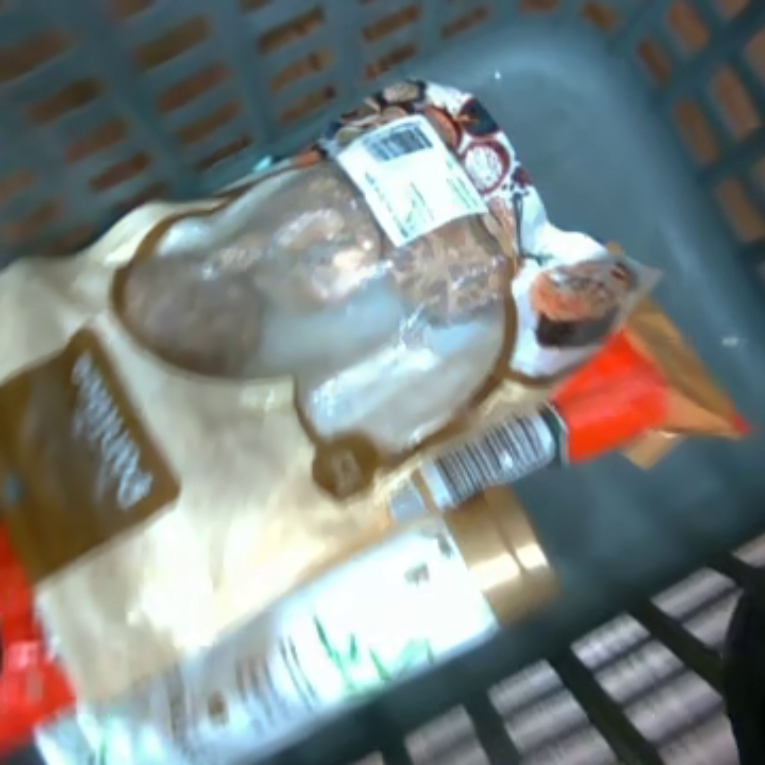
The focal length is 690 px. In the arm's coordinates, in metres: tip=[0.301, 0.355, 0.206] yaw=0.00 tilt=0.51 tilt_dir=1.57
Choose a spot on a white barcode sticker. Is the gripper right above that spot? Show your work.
White barcode sticker: pixel (409, 175)
Spot straight below the gripper: (348, 509)
Error right in the picture ~ 0.020 m
Error up in the picture ~ 0.117 m
Picture right, in the arm's axes = (cos(yaw), sin(yaw)) = (cos(0.00), sin(0.00)) = (1.000, 0.000)
Picture up, in the arm's axes = (-sin(yaw), cos(yaw)) = (0.000, 1.000)
Move = error right * picture right + error up * picture up = 0.020 * (1.000, 0.000) + 0.117 * (0.000, 1.000) = (0.020, 0.117) m
Target = tip + move = (0.301, 0.355) + (0.020, 0.117) = (0.321, 0.472) m
Distance to move = sqrt(0.020**2 + 0.117**2) = 0.119 m
Lined up (within 0.02 m)? 0.119 >= 0.02, so no
